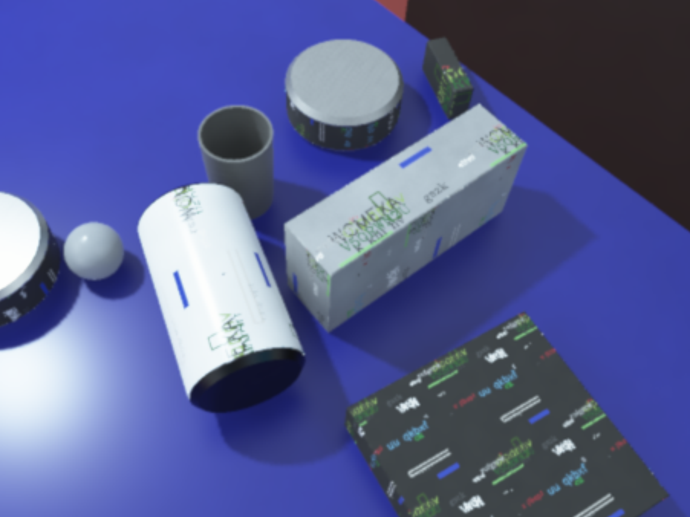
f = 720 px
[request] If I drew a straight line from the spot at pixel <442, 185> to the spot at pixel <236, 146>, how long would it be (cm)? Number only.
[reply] 15
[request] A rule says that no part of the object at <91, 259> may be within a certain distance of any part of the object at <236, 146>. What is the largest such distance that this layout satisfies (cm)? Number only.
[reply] 7
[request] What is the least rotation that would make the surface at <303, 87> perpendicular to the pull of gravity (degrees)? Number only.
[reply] 1
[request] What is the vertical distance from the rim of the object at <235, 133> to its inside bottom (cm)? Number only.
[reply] 6
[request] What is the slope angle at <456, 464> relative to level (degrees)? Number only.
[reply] 0
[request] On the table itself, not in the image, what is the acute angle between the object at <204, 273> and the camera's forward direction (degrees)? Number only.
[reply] 26
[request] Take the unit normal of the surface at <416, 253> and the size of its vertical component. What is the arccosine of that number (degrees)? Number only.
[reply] 90
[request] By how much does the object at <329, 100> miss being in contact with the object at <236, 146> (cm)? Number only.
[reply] 4
